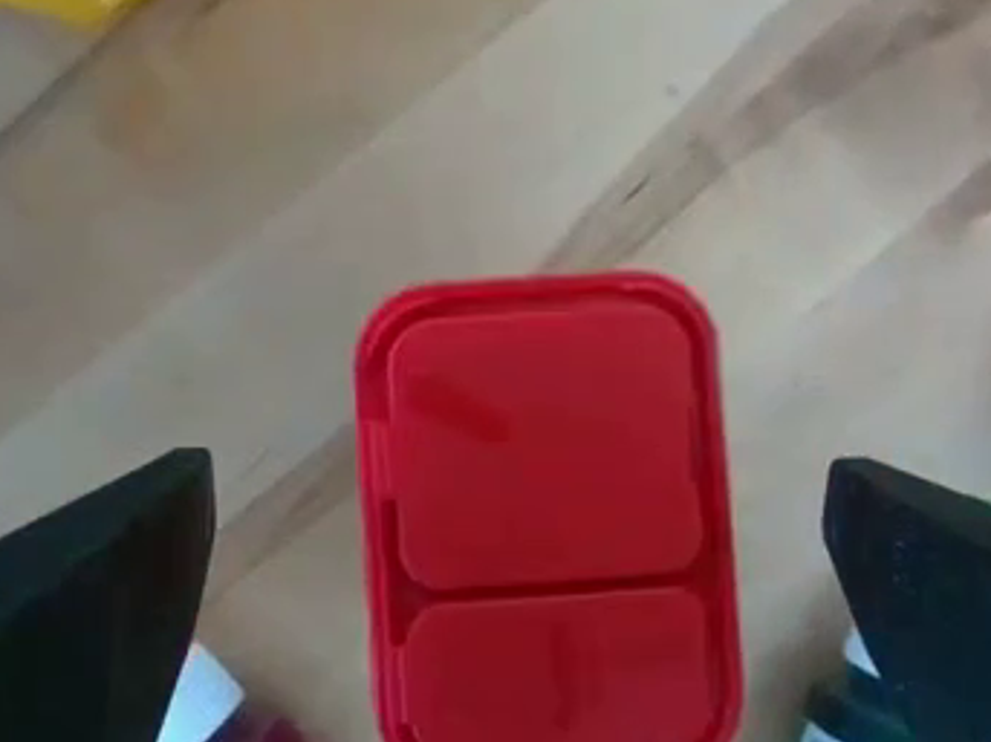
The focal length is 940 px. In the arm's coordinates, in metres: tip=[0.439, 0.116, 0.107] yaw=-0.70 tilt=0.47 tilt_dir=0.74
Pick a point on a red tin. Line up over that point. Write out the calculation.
Red tin: at (547, 521)
Spot straight below the gripper: (517, 489)
Offset right in the picture ≈ 0.004 m
Offset up in the picture ≈ -0.003 m
Picture right, in the arm's axes = (cos(yaw), sin(yaw)) = (cos(-0.70), sin(-0.70)) = (0.765, -0.644)
Picture up, in the arm's axes = (-sin(yaw), cos(yaw)) = (0.644, 0.765)
Move = offset right · picture right + offset up · picture up = 0.004 · (0.765, -0.644) + (-0.003) · (0.644, 0.765) = (0.001, -0.005) m
Target = tip + move = (0.439, 0.116) + (0.001, -0.005) = (0.440, 0.111) m
Distance to move = √(0.001² + (-0.005)²) = 0.005 m
Already lined up (within 0.02 m)? 0.005 < 0.02, so yes
